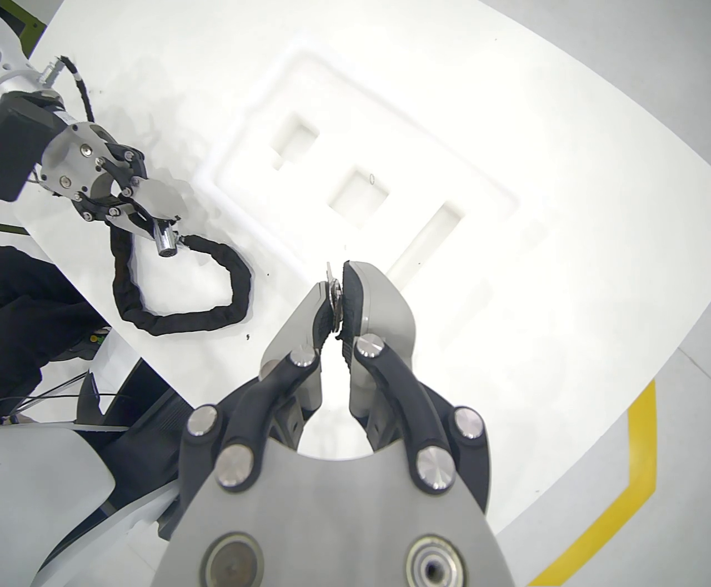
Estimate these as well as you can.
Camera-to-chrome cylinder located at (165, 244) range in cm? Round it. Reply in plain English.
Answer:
Roughly 30 cm.
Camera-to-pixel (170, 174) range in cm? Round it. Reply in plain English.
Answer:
Roughly 34 cm.
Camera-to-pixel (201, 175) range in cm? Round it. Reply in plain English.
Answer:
Roughly 29 cm.
